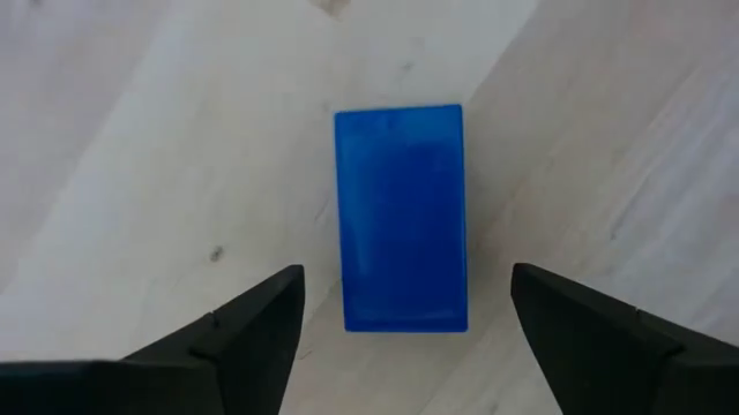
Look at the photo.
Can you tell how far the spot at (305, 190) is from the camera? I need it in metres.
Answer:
Around 0.120 m.
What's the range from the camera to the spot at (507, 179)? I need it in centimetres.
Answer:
Around 11.5 cm.
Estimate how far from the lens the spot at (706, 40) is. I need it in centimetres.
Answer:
Around 10.8 cm.
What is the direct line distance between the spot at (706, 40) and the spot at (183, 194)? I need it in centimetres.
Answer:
Around 16.7 cm.
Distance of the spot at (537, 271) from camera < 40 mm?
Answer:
No.
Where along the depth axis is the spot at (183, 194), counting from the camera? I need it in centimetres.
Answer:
Around 12.3 cm.
